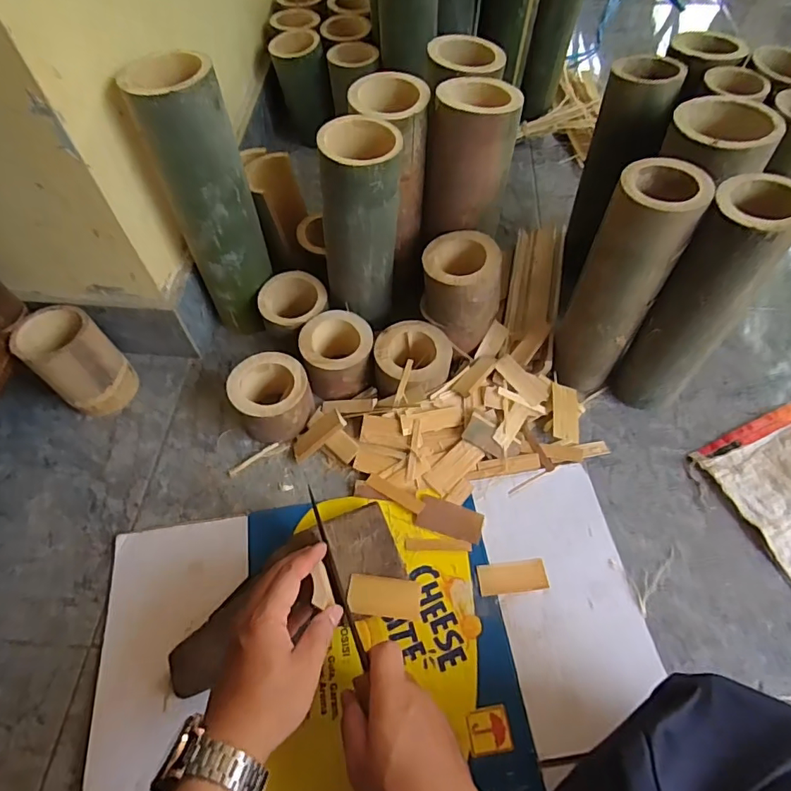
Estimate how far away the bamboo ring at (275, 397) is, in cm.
63.3
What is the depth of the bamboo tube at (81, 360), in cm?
63.6
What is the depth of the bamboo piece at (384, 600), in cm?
51.4
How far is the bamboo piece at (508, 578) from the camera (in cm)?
54.3
